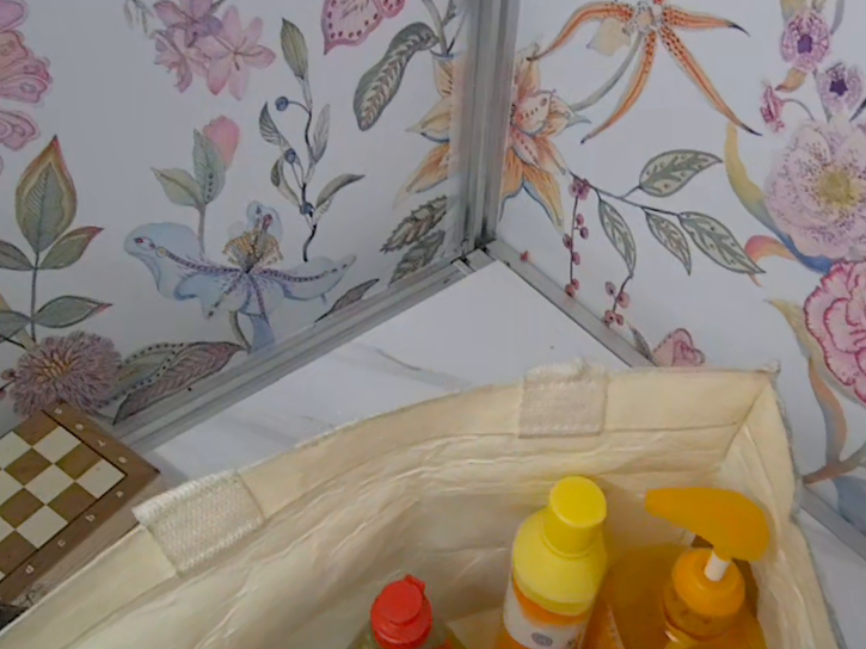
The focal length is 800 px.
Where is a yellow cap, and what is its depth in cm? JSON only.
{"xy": [562, 539], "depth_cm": 38.2}
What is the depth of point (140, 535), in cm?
30.7
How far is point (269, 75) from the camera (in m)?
0.641
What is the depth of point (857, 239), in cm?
59.6
